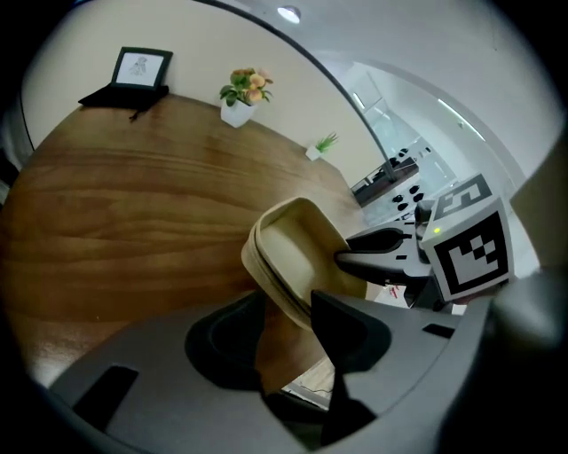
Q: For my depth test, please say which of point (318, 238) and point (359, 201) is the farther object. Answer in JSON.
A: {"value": "point (359, 201)"}
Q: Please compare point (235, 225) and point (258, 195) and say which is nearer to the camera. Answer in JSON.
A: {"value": "point (235, 225)"}
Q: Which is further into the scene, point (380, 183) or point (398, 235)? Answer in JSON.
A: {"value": "point (380, 183)"}
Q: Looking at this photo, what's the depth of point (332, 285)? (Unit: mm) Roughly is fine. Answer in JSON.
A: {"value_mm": 154}
